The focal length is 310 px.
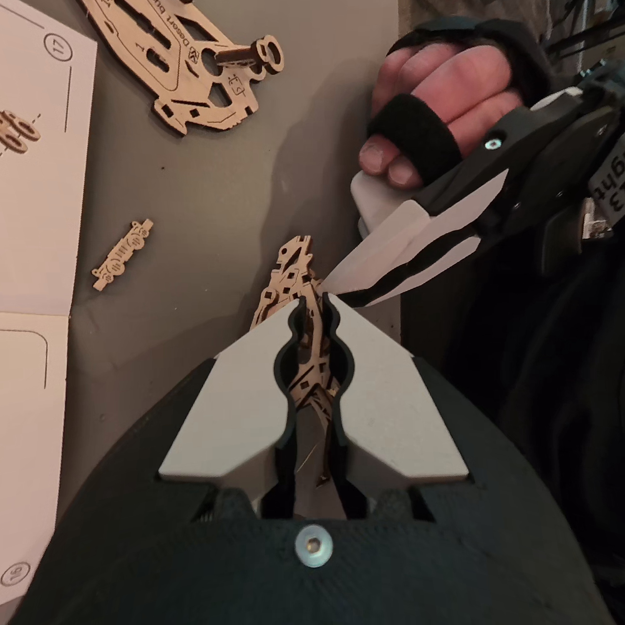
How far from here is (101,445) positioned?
0.12 m

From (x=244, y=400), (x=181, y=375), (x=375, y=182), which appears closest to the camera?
(x=244, y=400)

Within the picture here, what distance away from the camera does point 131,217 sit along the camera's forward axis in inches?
4.80

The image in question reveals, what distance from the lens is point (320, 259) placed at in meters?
0.20

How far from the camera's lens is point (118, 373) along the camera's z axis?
121mm

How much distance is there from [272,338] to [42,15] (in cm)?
11.2

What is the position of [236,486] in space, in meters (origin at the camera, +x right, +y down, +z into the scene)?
(-0.016, 0.036, 0.062)

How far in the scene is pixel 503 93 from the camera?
0.16 meters

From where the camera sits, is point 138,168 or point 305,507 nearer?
point 138,168

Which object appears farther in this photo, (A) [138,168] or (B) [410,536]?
(A) [138,168]

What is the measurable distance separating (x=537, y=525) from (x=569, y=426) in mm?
280

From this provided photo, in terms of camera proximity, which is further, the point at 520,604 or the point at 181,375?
the point at 181,375

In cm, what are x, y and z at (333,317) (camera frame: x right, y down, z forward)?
(0.8, 0.2, 11.6)

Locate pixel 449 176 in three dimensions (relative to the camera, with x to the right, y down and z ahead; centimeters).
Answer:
(6.0, -5.9, 14.0)

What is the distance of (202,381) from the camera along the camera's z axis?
85 millimetres

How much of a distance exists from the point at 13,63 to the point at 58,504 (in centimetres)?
14.1

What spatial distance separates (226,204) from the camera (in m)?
0.15

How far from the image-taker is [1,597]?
0.285 ft

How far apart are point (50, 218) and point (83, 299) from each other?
0.092 ft

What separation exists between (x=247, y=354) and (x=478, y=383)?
0.30 metres

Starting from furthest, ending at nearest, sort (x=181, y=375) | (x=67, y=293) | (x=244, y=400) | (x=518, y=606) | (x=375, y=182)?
1. (x=375, y=182)
2. (x=181, y=375)
3. (x=67, y=293)
4. (x=244, y=400)
5. (x=518, y=606)

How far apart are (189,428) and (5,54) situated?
0.373ft

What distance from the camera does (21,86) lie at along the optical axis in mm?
93
